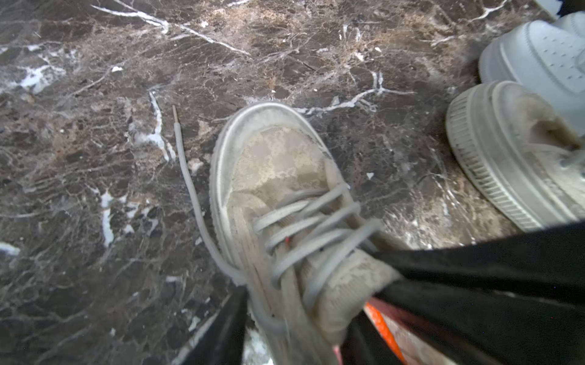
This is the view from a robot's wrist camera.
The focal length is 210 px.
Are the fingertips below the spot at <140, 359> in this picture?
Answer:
No.
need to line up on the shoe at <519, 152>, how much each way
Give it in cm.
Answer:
Right by 19.9 centimetres, up by 2.6 centimetres.
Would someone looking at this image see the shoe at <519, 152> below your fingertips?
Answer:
No.
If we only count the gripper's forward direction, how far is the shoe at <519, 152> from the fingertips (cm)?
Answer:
10.3 centimetres.
